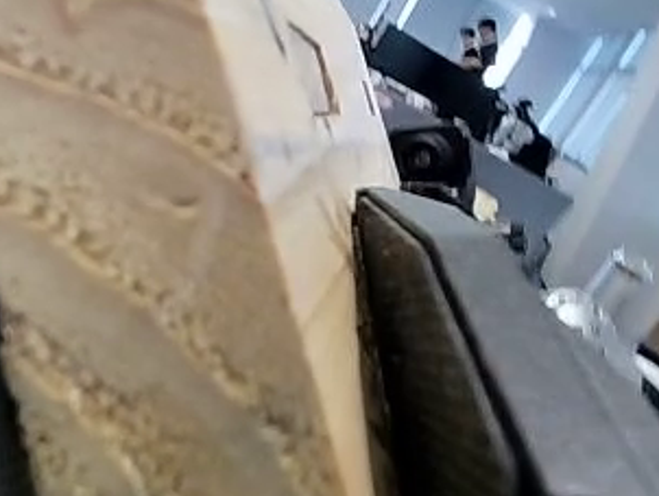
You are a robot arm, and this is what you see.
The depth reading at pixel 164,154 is 59 mm.
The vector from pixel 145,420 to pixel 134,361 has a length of 5 mm.
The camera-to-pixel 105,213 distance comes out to 59 mm.
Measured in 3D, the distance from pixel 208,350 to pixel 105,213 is 16 mm.
